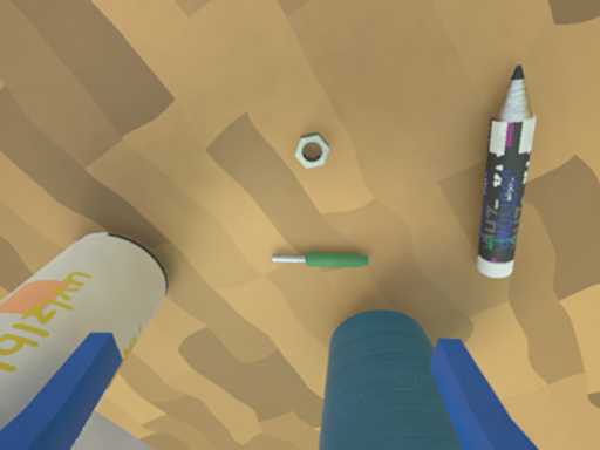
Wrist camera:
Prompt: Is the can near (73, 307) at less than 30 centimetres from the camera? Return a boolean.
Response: True

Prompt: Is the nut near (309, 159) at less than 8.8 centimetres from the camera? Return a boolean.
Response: False

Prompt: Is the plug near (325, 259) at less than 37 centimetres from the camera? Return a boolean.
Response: True

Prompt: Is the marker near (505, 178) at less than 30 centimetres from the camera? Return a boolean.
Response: True

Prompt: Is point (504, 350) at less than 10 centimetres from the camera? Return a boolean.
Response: False

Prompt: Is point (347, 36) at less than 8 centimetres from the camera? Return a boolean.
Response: False

